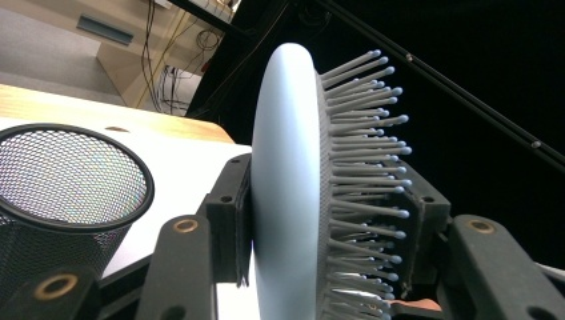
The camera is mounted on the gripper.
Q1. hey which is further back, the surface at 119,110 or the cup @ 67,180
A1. the surface at 119,110

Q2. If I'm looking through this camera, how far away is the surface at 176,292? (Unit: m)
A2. about 0.051 meters

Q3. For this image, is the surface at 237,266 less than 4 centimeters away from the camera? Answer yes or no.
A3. no

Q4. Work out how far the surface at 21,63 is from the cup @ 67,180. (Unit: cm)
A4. about 162.4 centimeters

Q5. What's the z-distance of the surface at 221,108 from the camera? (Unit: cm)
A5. about 142.8 centimeters

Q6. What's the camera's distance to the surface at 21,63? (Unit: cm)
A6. about 133.1 centimeters

